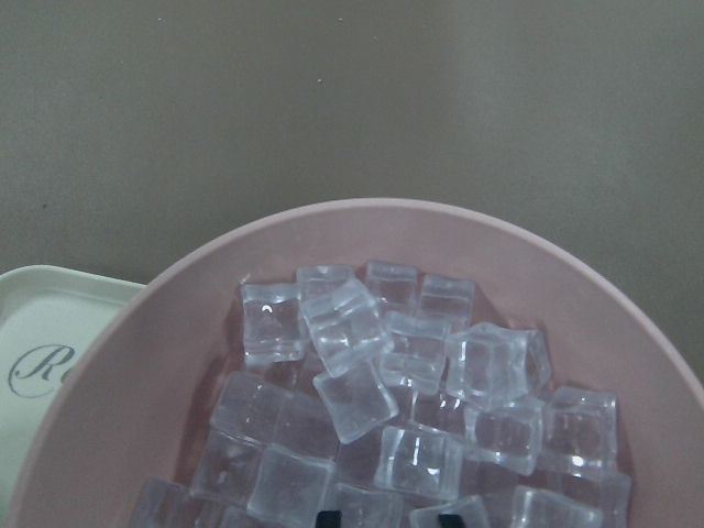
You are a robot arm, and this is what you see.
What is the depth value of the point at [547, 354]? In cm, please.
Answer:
18.4 centimeters
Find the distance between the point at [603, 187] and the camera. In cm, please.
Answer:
29.7 centimeters
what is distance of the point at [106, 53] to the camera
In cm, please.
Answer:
33.7 centimeters
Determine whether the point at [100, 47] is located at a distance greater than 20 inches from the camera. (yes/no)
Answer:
No
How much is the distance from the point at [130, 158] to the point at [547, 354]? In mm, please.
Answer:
253 millimeters
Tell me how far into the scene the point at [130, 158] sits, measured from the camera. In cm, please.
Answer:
30.3 centimeters
